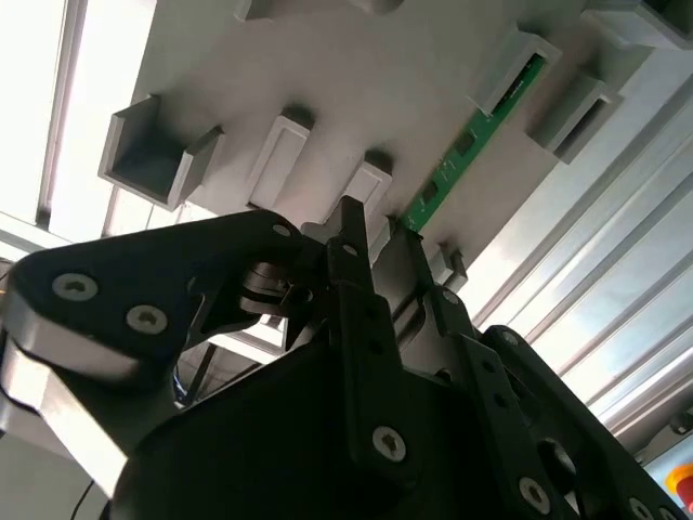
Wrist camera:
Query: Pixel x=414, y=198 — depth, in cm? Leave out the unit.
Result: 23.5
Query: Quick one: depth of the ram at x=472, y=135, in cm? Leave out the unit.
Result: 20.5
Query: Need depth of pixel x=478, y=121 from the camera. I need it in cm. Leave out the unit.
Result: 20.4
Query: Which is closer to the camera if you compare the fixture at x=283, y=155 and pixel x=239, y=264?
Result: pixel x=239, y=264
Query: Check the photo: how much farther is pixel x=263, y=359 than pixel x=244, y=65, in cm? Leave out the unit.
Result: 11.0
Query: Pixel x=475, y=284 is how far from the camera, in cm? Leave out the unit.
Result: 27.2
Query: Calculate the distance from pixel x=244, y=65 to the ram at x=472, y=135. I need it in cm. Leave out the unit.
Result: 11.5
